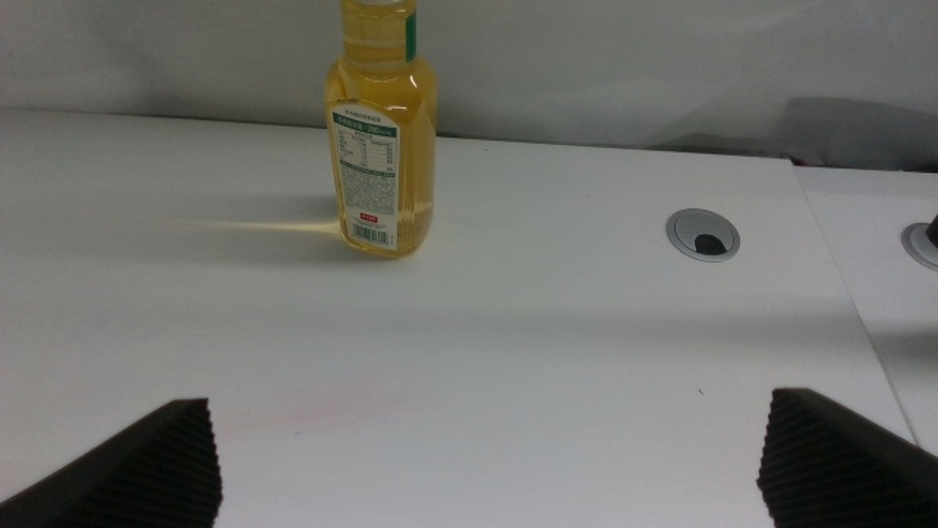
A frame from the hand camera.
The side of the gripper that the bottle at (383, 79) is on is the left.
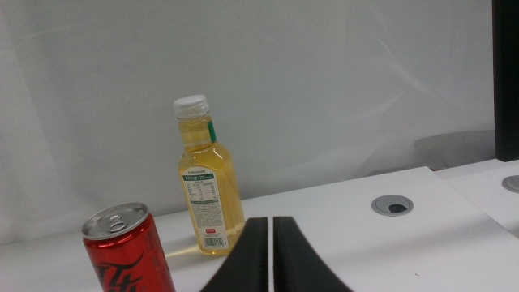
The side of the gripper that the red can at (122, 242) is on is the left.
